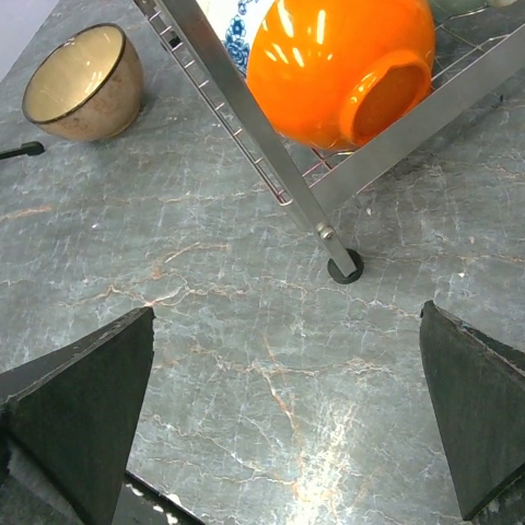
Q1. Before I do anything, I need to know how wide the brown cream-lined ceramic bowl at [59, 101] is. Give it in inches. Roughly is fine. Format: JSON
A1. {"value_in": 5}

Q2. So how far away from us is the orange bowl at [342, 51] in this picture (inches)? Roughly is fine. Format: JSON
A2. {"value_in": 9}

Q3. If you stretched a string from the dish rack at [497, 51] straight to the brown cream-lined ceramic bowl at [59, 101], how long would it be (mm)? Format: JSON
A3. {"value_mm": 435}

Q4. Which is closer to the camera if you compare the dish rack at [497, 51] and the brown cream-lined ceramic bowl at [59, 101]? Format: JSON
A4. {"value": "dish rack"}

